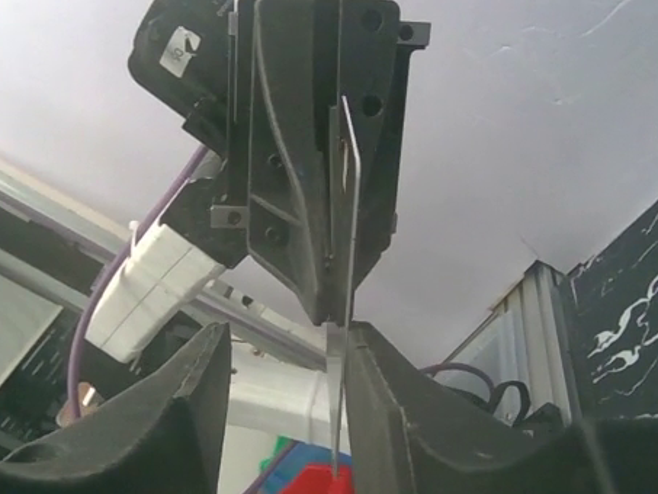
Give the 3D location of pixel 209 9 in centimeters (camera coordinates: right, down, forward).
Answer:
(-5.9, -11.6, 30.6)

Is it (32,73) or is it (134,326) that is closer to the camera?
(134,326)

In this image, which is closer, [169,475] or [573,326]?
[169,475]

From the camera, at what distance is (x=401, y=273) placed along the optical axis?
0.843 metres

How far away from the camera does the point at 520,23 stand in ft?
2.102

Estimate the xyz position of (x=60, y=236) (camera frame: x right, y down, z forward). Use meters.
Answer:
(-0.376, -0.015, 0.859)

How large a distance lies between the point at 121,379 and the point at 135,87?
0.385 meters

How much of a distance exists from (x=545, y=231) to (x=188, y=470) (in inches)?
29.15

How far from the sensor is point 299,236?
0.221m

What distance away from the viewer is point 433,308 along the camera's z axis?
34.18 inches

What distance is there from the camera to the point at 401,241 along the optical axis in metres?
0.815

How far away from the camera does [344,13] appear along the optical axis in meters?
0.231

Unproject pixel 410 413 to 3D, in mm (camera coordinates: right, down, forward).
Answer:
(11, 22, 85)

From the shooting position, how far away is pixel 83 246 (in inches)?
33.57

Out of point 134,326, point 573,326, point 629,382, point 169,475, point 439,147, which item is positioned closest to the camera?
point 169,475

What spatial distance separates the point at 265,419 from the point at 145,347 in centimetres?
11.3

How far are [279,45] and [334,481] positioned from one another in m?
0.799

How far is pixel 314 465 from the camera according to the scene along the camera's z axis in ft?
3.126

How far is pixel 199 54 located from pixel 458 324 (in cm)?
64.6

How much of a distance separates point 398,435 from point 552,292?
2.317 ft

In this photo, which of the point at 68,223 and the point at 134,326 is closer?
the point at 134,326

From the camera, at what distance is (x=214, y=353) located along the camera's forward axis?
0.115 m

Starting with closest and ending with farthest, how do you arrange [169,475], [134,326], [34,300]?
1. [169,475]
2. [134,326]
3. [34,300]
